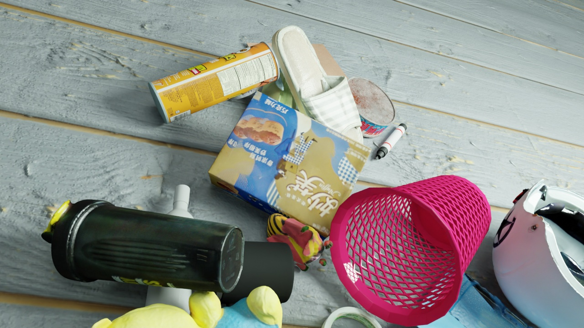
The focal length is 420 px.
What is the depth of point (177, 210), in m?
0.522
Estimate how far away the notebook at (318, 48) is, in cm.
96.7
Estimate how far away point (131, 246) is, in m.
0.421
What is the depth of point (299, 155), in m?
0.621
